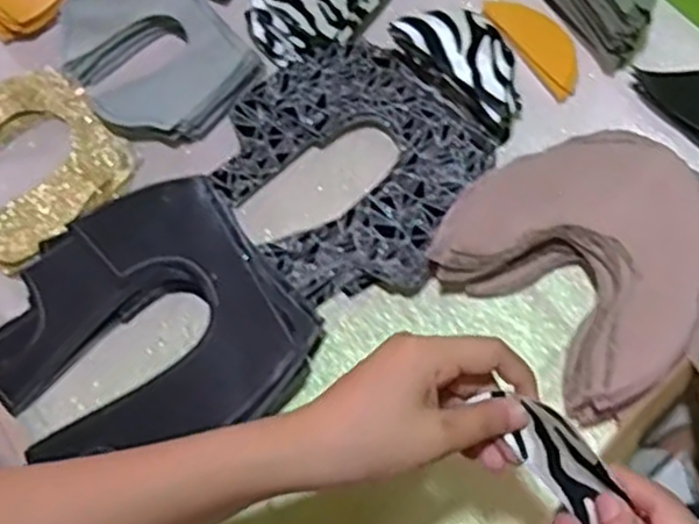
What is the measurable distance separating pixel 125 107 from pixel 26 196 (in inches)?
3.89

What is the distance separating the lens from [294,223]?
2.052ft

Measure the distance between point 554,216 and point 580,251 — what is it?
0.031 m

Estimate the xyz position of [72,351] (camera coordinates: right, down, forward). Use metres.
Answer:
(-0.183, 0.056, 0.582)

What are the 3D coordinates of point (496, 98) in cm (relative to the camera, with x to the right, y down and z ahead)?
(11.1, -12.4, 58.7)

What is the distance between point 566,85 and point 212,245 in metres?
0.316

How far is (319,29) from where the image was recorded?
0.625 metres

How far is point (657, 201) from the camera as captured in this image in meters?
0.553

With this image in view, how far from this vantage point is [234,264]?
1.885ft

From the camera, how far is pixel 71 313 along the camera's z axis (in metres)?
0.584

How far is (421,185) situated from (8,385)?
1.003 feet

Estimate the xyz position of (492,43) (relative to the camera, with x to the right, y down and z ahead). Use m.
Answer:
(0.111, -0.169, 0.596)

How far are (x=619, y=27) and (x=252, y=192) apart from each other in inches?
12.40

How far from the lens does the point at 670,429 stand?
516 millimetres

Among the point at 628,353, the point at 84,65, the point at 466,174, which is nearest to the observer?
the point at 628,353

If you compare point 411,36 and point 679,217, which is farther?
point 411,36

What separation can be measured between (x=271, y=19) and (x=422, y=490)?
14.76 inches

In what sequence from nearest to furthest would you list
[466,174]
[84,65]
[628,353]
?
1. [628,353]
2. [466,174]
3. [84,65]

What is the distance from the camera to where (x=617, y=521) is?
382 millimetres

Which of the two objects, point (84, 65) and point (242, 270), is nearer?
point (242, 270)

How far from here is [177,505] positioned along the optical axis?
0.373m

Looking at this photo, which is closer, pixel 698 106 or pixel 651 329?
pixel 651 329

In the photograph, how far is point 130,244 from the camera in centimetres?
59.2
